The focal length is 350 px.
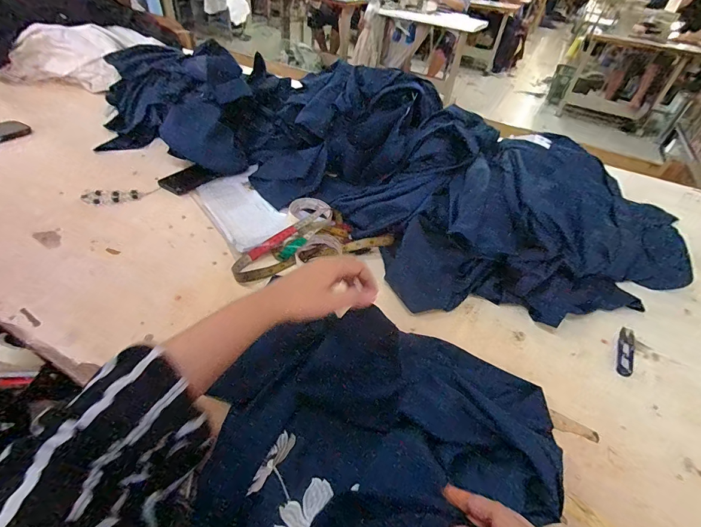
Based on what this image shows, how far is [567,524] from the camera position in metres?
0.372

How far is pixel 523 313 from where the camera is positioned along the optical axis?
1.940 feet

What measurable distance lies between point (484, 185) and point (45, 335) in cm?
72.4

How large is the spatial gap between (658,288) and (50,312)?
41.16 inches

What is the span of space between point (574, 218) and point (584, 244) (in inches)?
1.92

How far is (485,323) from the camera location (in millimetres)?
569

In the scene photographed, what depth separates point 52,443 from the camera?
0.879 ft

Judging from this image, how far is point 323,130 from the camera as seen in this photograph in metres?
0.812

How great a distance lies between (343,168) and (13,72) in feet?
3.610

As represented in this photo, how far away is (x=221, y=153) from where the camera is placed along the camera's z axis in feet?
2.724

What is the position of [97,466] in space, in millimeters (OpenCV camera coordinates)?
(-201, 161, 279)

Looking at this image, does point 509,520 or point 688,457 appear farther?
point 688,457

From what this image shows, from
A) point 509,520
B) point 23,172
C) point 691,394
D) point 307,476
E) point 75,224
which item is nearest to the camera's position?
point 509,520

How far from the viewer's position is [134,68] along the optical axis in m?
0.965

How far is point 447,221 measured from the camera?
0.615 m

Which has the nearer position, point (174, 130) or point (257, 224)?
point (257, 224)

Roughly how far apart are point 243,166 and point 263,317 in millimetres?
578

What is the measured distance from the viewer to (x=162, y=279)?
1.935 feet

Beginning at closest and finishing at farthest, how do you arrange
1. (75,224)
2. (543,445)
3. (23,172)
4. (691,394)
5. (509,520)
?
(509,520), (543,445), (691,394), (75,224), (23,172)

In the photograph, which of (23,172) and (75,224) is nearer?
(75,224)

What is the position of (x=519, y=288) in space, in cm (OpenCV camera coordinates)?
(27.7, 4.2, 57.7)

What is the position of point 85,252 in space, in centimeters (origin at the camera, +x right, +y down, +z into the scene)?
(-46.1, -1.9, 61.3)

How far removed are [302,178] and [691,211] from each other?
0.992 meters
